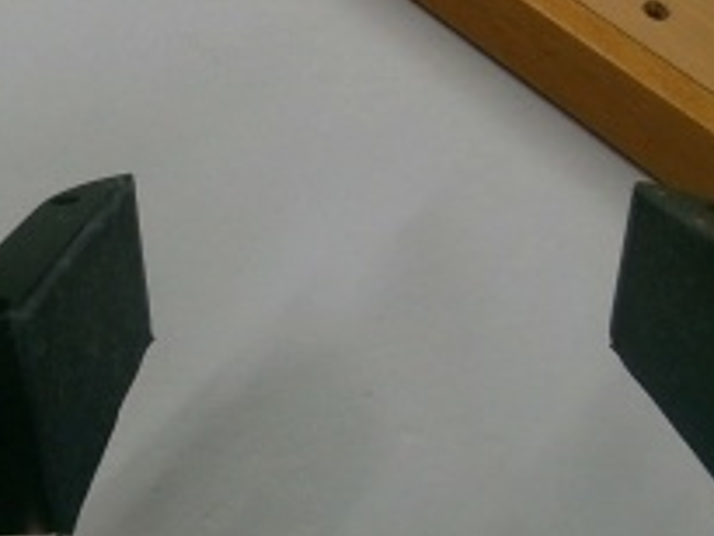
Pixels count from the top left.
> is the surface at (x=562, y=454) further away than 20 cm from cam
No
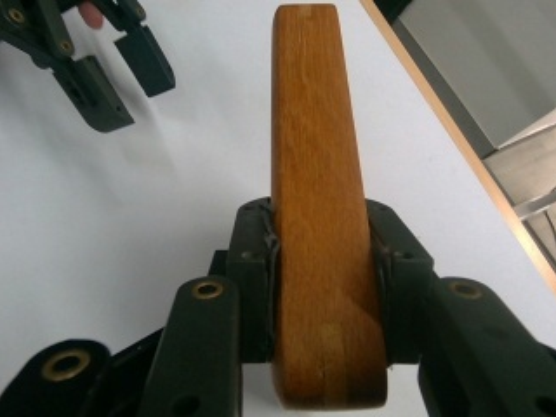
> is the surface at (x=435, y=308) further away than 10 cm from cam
No
